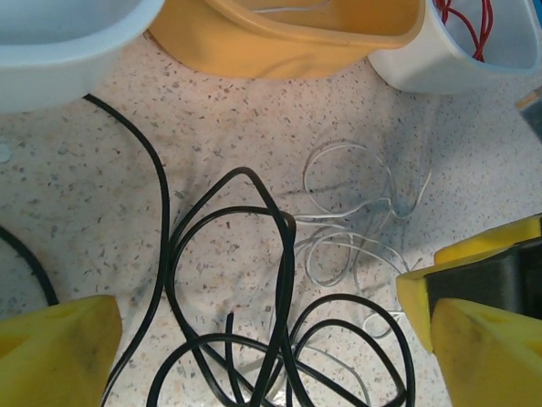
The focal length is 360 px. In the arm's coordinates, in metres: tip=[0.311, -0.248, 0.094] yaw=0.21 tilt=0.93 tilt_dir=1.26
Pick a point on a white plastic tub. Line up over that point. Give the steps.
White plastic tub: pixel (434, 70)
Where the gripper would land: (177, 307)
Gap right in the picture ≈ 0.152 m
Gap up in the picture ≈ 0.154 m
Picture right, in the arm's axes = (cos(yaw), sin(yaw)) = (cos(0.21), sin(0.21)) = (0.978, 0.208)
Picture up, in the arm's axes = (-sin(yaw), cos(yaw)) = (-0.208, 0.978)
Move = gap right * picture right + gap up * picture up = 0.152 * (0.978, 0.208) + 0.154 * (-0.208, 0.978) = (0.117, 0.182) m
Goal = tip + move = (0.311, -0.248) + (0.117, 0.182) = (0.428, -0.066) m
Length of the move = sqrt(0.117^2 + 0.182^2) = 0.216 m
Lined up already (within 0.02 m)? 0.216 >= 0.02, so no
